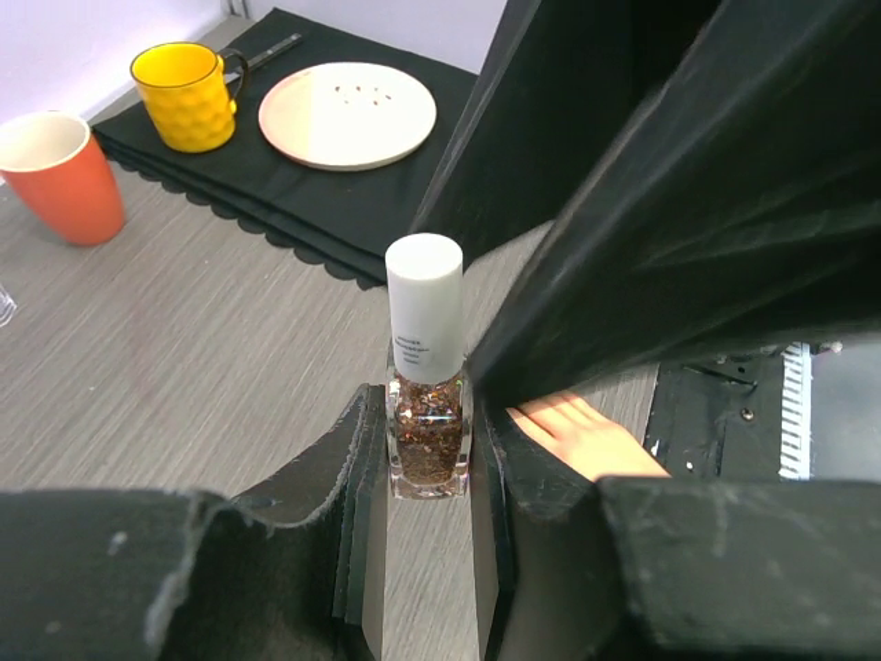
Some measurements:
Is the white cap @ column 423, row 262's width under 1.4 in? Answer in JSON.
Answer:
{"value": true}
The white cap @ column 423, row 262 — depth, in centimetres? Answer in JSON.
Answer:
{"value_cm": 10.6}
